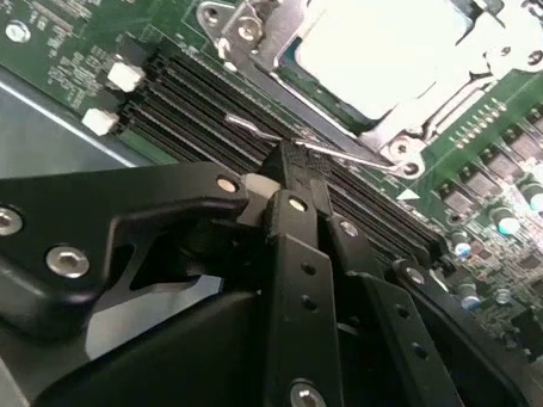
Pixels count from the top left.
Query: Estimate the camera's range to the spot at 369,10.
Result: 146 millimetres
Query: How far into the scene is the cpu cover located at 275,2, counting from the camera?
Result: 148 millimetres
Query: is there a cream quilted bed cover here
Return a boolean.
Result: false
